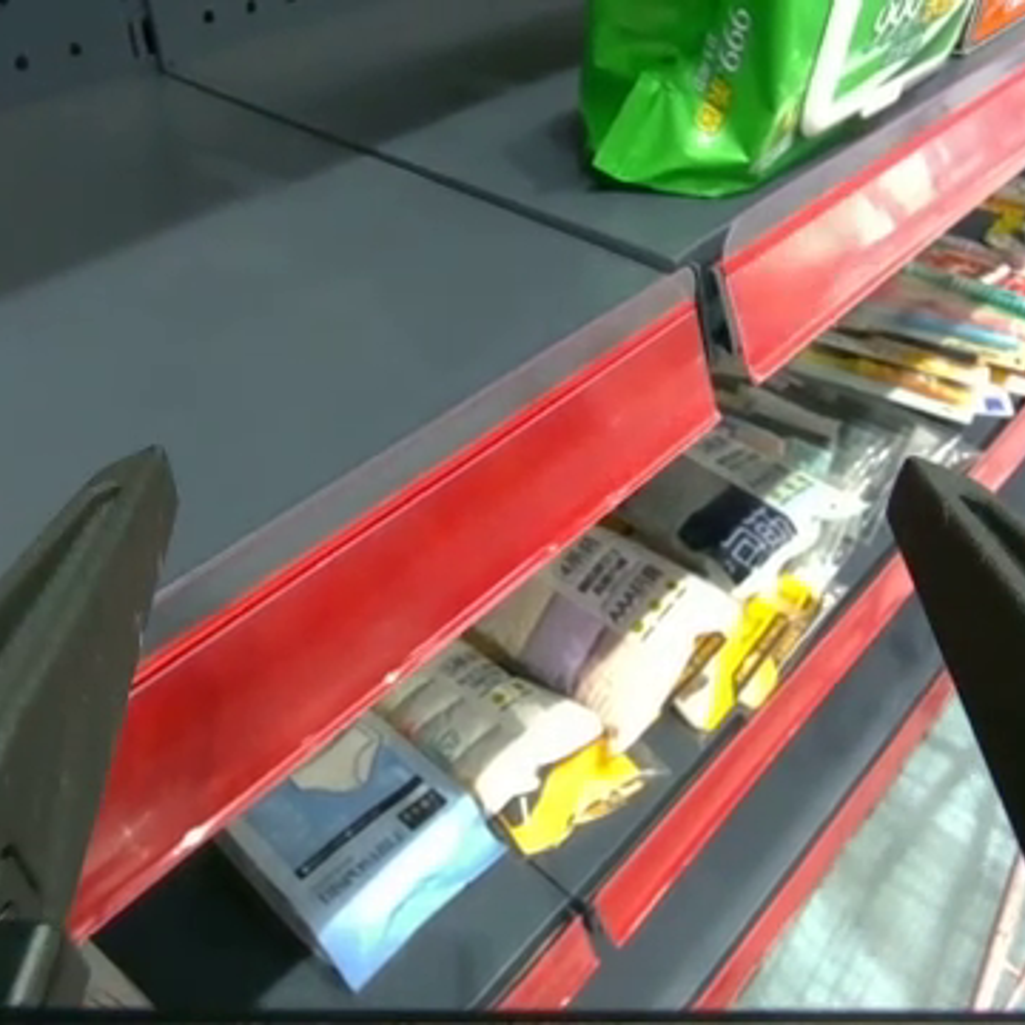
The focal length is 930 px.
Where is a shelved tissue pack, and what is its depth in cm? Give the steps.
Pixel: (365, 841)
Opposite edges: (286, 916), (442, 770)
Size in the image = sqrt((442 - 286)^2 + (916 - 770)^2) = 214 px
True size ≈ 12.5 cm
Depth = focal length * true size / size in the image = 930 * 12.5 / 214 = 54.3 cm
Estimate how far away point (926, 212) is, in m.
0.363
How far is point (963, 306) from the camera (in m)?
0.996
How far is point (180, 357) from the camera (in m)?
0.258
